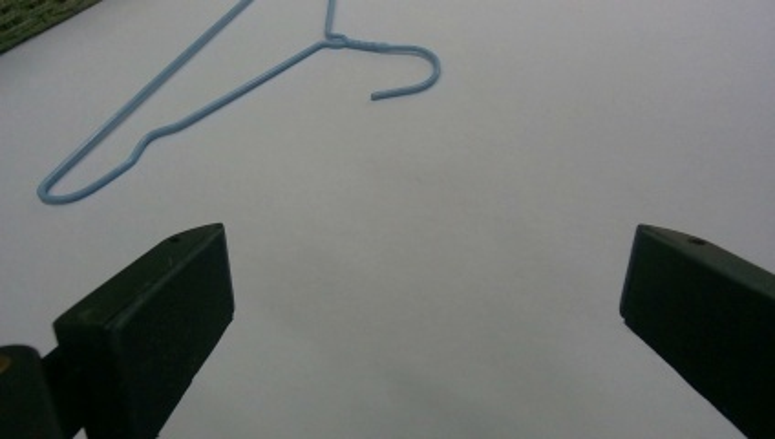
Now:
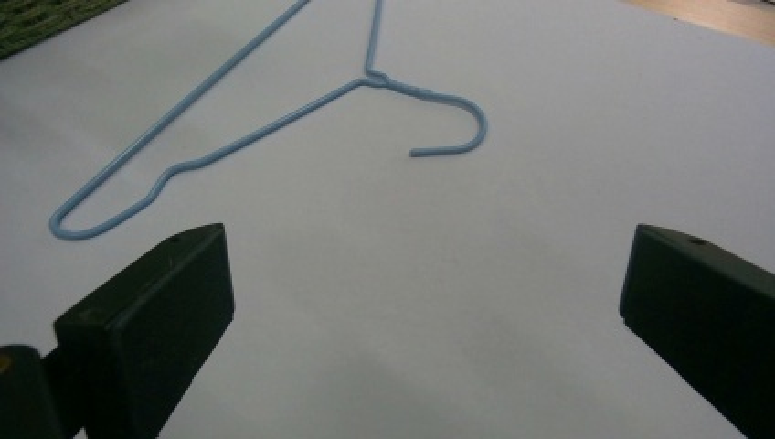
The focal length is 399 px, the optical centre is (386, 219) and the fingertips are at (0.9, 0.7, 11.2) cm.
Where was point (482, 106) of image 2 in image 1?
[436, 51]
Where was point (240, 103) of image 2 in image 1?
[211, 74]
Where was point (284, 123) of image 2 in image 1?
[253, 86]
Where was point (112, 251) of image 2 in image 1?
[97, 212]
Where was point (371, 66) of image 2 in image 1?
[331, 30]
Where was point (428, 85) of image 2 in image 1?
[384, 38]
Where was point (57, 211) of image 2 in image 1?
[44, 180]
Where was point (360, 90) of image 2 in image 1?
[322, 52]
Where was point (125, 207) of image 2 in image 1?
[108, 171]
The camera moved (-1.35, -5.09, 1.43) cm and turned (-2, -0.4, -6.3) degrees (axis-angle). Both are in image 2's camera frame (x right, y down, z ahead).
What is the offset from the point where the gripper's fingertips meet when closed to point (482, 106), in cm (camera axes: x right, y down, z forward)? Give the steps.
Same point in image 1: (436, 51)
Lens distortion: small
With the camera's turn undone = (436, 51) rotated by (2, 0.4, 6.3) degrees = (459, 41)
Parallax in y = 41 - 106 = -65 px
Pixels from centre = 41 - 219 = -178 px
Depth = (focal length * move down - pixels from centre * move ahead) / parallax = (399 * (-5.09) - (-178) * 1.43) / (-65) = (-2030.91 - (-254.54)) / (-65) = -1776.37 / (-65) = 27.3 cm
Right of the camera = (x - centre x) * depth / focal length = (482 - 386) * 27.3 / 399 = 6.6 cm
Down from the camera = (y - centre y) * depth / focal length = (106 - 219) * 27.3 / 399 = -7.7 cm
Offset = (right, down, depth) - fingertips = (6.6, -7.7, 27.3) - (0.9, 0.7, 11.2) = (5.7, -8.4, 16.1) cm
If I closed now, would that point be between the fingertips? no
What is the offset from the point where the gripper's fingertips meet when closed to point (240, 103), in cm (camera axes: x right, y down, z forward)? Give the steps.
Same point in image 1: (211, 74)
Lens distortion: small
With the camera's turn undone = (211, 74) rotated by (2, 0.4, 6.3) degrees = (230, 40)
Parallax in y = 40 - 103 = -63 px
Pixels from centre = 40 - 219 = -179 px
Depth = (focal length * move down - pixels from centre * move ahead) / parallax = (399 * (-5.09) - (-179) * 1.43) / (-63) = (-2030.91 - (-255.97)) / (-63) = -1774.94 / (-63) = 28.2 cm
Right of the camera = (x - centre x) * depth / focal length = (240 - 386) * 28.2 / 399 = -10.3 cm
Down from the camera = (y - centre y) * depth / focal length = (103 - 219) * 28.2 / 399 = -8.2 cm
Offset = (right, down, depth) - fingertips = (-10.3, -8.2, 28.2) - (0.9, 0.7, 11.2) = (-11.2, -8.9, 17.0) cm
If I closed now, would that point be between the fingertips? no
